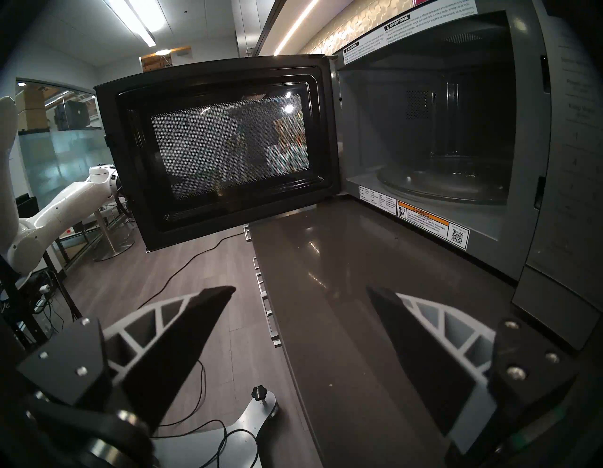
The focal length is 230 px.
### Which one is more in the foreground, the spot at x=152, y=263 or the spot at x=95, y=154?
The spot at x=152, y=263

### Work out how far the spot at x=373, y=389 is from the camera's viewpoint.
0.15 m

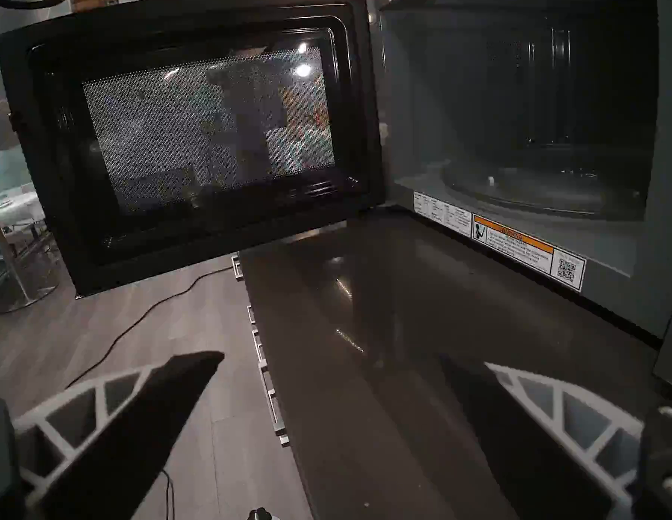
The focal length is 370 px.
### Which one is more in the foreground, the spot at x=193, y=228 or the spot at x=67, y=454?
The spot at x=67, y=454

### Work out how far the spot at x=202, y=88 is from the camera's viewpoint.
0.39 m

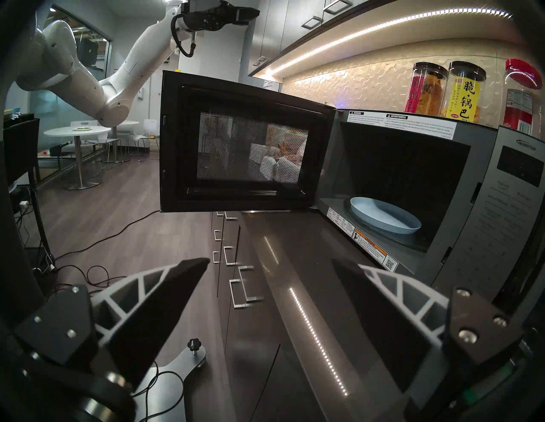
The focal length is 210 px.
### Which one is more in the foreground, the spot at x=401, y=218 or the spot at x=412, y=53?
The spot at x=401, y=218

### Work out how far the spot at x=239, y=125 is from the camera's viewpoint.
0.46 m

